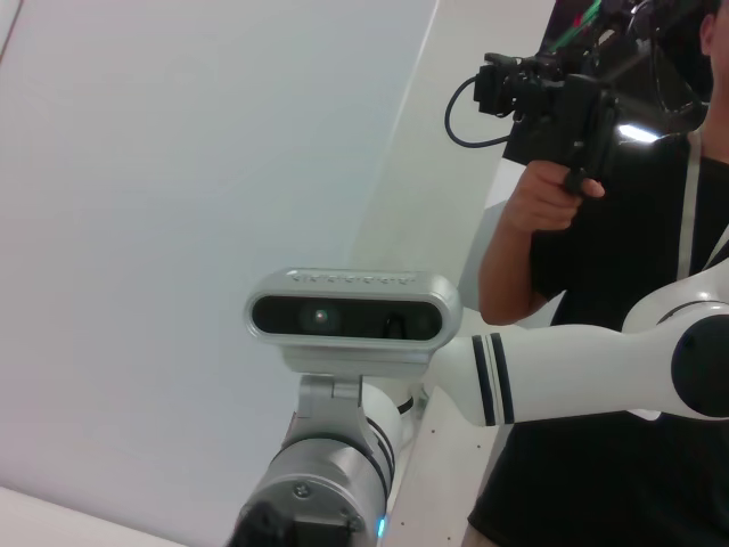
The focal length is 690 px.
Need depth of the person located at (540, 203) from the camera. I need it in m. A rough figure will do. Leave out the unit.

0.67

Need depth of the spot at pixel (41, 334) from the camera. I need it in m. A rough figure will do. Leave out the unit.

0.68

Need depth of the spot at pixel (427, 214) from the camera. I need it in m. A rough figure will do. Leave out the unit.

1.40

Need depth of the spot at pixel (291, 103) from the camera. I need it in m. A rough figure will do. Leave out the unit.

0.70

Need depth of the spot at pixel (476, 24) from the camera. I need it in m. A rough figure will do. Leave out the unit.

1.41

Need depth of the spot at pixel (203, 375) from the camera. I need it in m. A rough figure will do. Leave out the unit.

0.70

